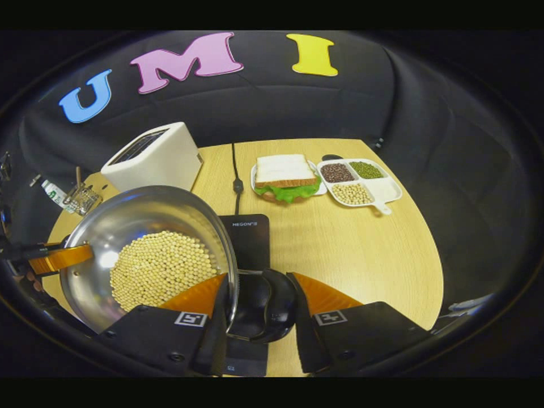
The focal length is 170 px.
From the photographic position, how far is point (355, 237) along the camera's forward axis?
236 mm

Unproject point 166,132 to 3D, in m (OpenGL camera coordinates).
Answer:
(-0.186, 0.156, -0.239)

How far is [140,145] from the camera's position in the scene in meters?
0.235

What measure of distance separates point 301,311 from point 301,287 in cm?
3.0

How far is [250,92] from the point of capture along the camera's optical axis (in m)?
0.442

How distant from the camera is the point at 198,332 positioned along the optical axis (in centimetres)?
4.6

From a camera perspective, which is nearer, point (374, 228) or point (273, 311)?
point (273, 311)

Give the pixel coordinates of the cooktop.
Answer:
(249, 238)

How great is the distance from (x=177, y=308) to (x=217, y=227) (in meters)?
0.086

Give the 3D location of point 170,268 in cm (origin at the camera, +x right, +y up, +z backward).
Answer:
(-12.1, -8.6, -16.4)

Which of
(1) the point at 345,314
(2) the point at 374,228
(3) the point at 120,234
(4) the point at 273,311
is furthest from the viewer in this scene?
(2) the point at 374,228

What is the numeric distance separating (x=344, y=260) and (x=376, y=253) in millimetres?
62

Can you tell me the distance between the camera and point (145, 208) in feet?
0.604

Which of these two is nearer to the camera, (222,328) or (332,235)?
(222,328)

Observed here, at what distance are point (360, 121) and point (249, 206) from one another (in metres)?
0.606

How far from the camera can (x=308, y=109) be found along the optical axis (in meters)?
0.503

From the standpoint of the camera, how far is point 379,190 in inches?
11.32

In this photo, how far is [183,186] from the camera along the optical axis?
0.985 ft
